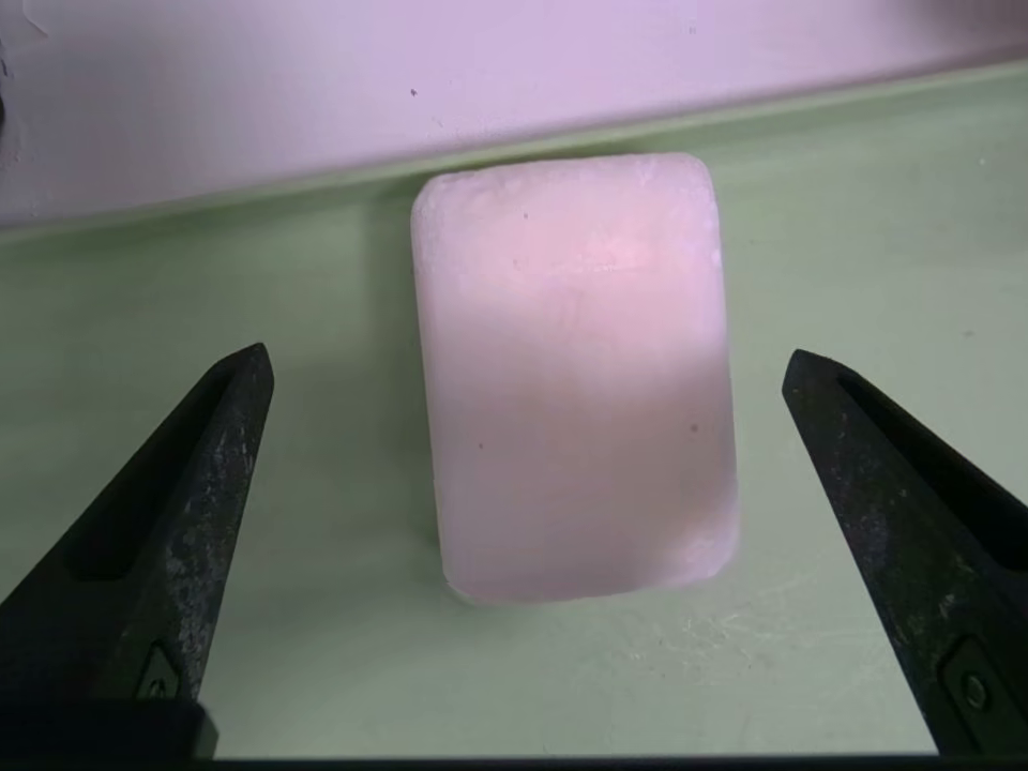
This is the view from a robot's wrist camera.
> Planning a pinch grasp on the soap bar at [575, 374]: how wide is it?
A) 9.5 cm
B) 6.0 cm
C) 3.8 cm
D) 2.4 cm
B
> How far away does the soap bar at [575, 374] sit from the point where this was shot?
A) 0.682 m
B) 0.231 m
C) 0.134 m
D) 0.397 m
C
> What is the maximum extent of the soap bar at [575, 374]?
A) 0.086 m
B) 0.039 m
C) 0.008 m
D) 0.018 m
A
